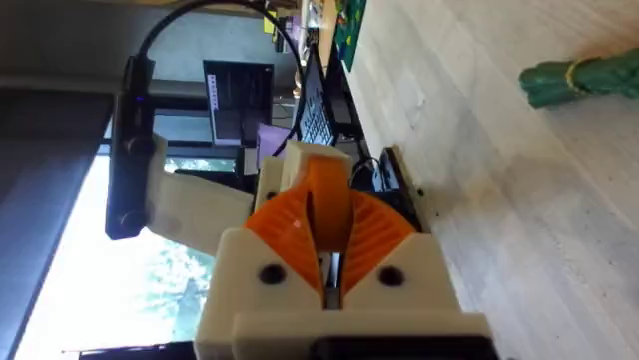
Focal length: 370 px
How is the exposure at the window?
Overexposed, nearly white
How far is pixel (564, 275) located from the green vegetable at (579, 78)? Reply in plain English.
Between pixel (564, 275) and the green vegetable at (579, 78), the distance is 0.121 m.
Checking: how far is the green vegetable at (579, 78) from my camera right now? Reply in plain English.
The image puts the green vegetable at (579, 78) at a depth of 0.201 m.
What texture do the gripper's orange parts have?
They have ridges running across them.
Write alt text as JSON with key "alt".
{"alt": "Sideways view of a robot gripper with orange fingers over a pale wooden table, with computer equipment and a bright window behind"}
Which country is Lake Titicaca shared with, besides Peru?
Bolivia
